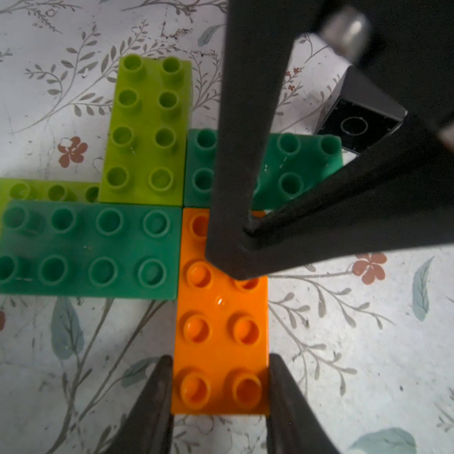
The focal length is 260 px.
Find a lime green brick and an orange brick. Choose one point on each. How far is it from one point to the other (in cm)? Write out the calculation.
Lime green brick: pixel (143, 172), depth ≈ 9.8 cm
Orange brick: pixel (222, 340), depth ≈ 8.4 cm
Difference across the image ≈ 6.2 cm
Depth difference = 9.8 - 8.4 = 1.4 cm
Total distance = √(difference across the image² + depth difference²) = √(6.2² + 1.4²) = 6.4 cm
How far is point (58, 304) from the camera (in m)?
0.117
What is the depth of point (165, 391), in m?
0.076
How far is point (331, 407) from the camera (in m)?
0.112
